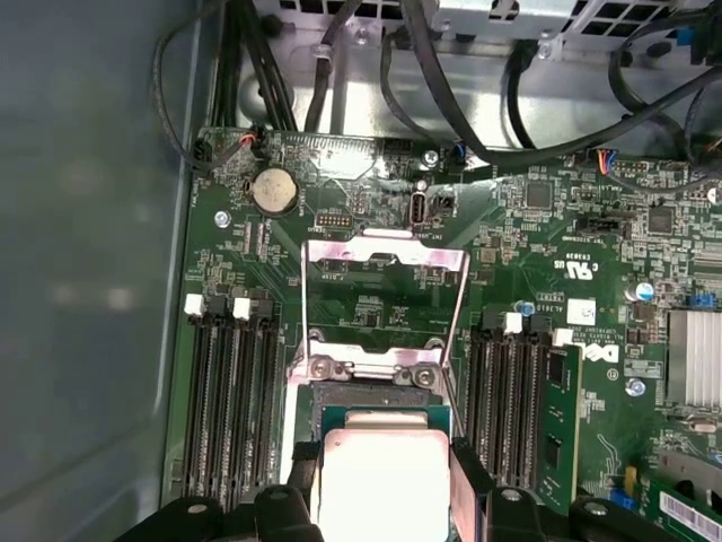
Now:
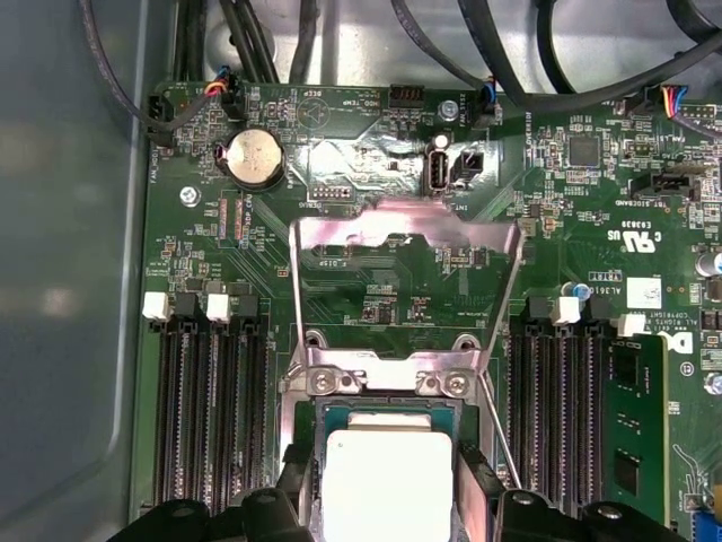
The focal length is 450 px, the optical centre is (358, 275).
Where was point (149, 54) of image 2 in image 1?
[195, 105]
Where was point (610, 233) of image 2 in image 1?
[557, 262]
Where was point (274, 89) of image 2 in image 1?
[292, 136]
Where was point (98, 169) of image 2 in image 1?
[156, 199]
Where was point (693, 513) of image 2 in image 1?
[610, 489]
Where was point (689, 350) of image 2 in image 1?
[615, 359]
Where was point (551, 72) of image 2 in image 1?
[516, 128]
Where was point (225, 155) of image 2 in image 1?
[251, 188]
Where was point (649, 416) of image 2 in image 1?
[568, 407]
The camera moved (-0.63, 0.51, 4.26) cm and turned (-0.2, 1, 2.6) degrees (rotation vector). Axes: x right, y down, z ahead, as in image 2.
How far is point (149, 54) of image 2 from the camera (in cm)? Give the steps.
In image 1: (195, 105)
Lens distortion: small
Corrected for the turn = (195, 105) rotated by (0.2, -1, -2.6) degrees = (178, 110)
Disparity in y = 110 - 54 = 56 px
Pixels from centre = 110 - 275 = -165 px
Depth = (focal length * move down - pixels from centre * move ahead) / disparity = (450 * 0.51 - (-165) * 4.26) / 56 = (229.5 - (-702.9)) / 56 = 932.4 / 56 = 16.6 cm
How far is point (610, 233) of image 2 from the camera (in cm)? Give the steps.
In image 1: (557, 262)
Lens distortion: small
Corrected for the turn = (557, 262) rotated by (0.2, -1, -2.6) degrees = (547, 252)
Disparity in x = 547 - 610 = -63 px
Pixels from centre = 547 - 358 = 189 px
Depth = (focal length * move right - pixels from centre * move ahead) / disparity = (450 * (-0.63) - 189 * 4.26) / (-63) = (-283.5 - 805.14) / (-63) = -1088.64 / (-63) = 17.3 cm
